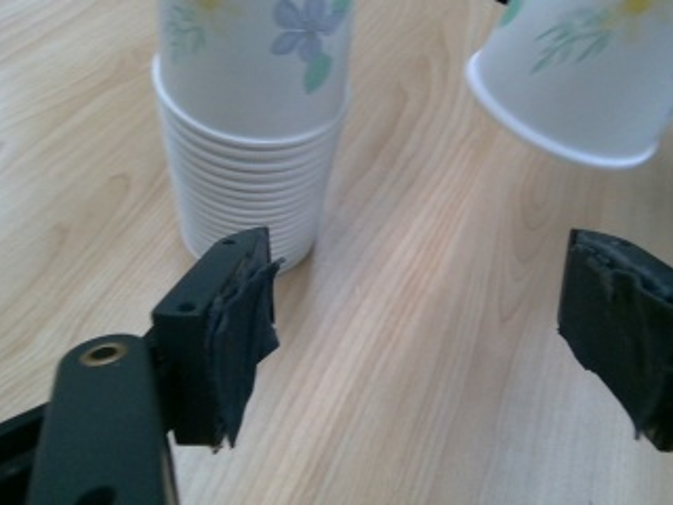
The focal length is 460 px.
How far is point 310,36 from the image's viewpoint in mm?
136

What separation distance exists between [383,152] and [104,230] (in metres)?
0.171

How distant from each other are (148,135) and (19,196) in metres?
0.073

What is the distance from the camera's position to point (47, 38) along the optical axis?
307 millimetres

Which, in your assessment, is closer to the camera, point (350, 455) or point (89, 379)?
point (89, 379)

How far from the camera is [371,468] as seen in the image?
7.73 inches

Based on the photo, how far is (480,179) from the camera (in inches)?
12.00

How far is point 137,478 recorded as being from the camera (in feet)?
0.159

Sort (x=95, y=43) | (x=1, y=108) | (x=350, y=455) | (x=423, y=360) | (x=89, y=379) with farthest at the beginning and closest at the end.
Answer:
(x=95, y=43), (x=1, y=108), (x=423, y=360), (x=350, y=455), (x=89, y=379)

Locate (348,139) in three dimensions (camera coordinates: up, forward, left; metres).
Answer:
(0.075, 0.303, -0.008)

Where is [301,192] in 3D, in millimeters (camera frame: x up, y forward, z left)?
(25, 192, 14)

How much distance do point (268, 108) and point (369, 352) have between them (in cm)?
12.7

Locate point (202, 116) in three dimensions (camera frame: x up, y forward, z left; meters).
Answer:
(0.045, 0.156, 0.044)

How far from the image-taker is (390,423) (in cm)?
20.8

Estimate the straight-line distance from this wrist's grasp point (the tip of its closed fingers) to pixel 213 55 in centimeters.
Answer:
8.9

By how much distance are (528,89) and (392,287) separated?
0.429ft

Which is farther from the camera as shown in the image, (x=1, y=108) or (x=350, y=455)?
(x=1, y=108)

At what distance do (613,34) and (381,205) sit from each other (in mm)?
166

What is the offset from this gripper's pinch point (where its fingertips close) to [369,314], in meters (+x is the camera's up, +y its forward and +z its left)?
(-0.024, 0.124, 0.001)

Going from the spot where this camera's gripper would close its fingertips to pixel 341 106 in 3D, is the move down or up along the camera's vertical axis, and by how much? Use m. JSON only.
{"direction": "up", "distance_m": 0.063}

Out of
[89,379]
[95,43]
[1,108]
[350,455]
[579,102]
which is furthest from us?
[95,43]

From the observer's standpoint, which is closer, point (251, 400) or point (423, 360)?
point (251, 400)

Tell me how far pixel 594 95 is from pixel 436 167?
17.1 cm

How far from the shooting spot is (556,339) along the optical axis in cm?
24.6

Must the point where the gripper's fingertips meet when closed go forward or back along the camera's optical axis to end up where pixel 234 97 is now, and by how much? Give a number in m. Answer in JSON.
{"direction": "forward", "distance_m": 0.035}

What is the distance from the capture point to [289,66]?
14.0 centimetres

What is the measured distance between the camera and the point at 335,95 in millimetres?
163
